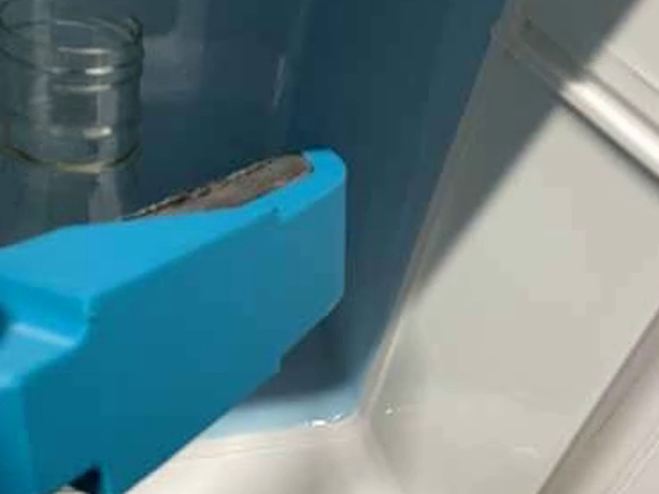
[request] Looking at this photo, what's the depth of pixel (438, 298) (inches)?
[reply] about 9.2 in
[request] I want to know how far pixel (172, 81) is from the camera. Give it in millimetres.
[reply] about 310 mm
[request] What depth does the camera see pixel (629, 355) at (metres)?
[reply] about 0.169 m
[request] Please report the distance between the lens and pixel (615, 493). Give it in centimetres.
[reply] about 19.0 cm
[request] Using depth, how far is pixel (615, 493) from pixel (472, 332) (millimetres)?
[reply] about 54 mm
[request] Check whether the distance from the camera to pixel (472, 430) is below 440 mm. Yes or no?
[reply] yes
